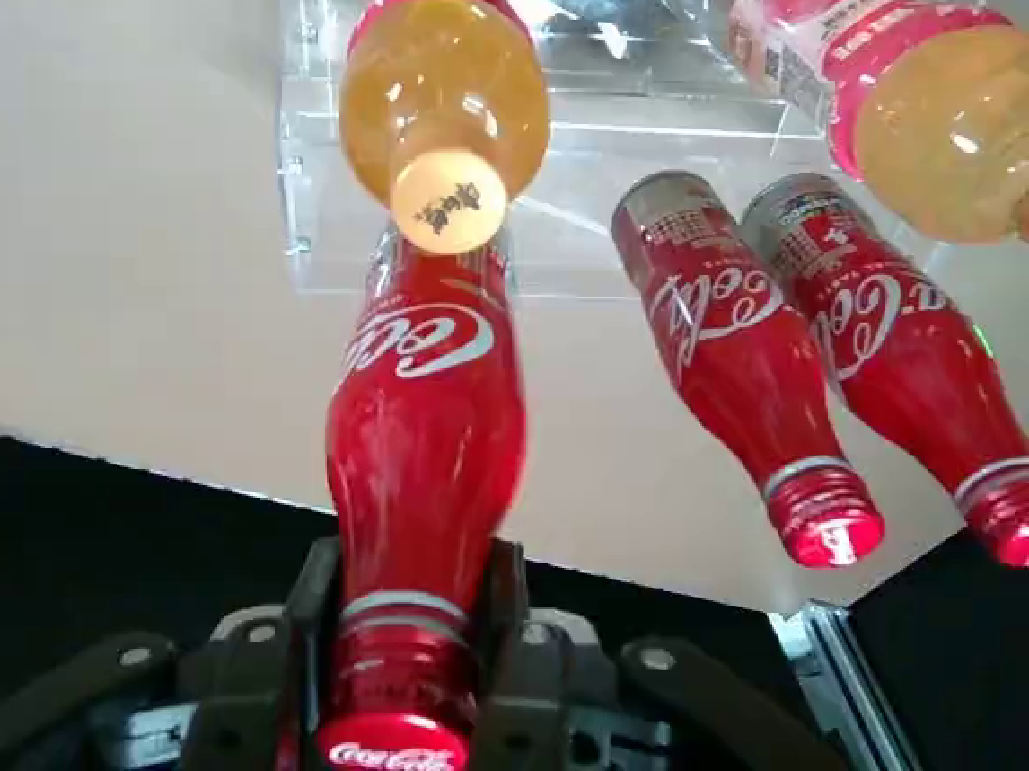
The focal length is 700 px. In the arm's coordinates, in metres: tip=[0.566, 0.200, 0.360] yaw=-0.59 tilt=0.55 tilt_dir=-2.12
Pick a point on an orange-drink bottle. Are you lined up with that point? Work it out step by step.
Orange-drink bottle: at (446, 97)
Where the gripper would land: (434, 70)
Gap right in the picture ≈ 0.008 m
Gap up in the picture ≈ 0.073 m, after correcting for the viewing angle (in raw pixels, the point is below the landing spot)
Picture right, in the arm's axes = (cos(yaw), sin(yaw)) = (cos(-0.59), sin(-0.59)) = (0.831, -0.556)
Picture up, in the arm's axes = (-sin(yaw), cos(yaw)) = (0.556, 0.831)
Move = gap right * picture right + gap up * picture up = 0.008 * (0.831, -0.556) + 0.073 * (0.556, 0.831) = (0.047, 0.056) m
Target = tip + move = (0.566, 0.200) + (0.047, 0.056) = (0.613, 0.256) m
Length of the move = sqrt(0.047^2 + 0.056^2) = 0.073 m
Lined up (within 0.02 m)? 0.073 >= 0.02, so no
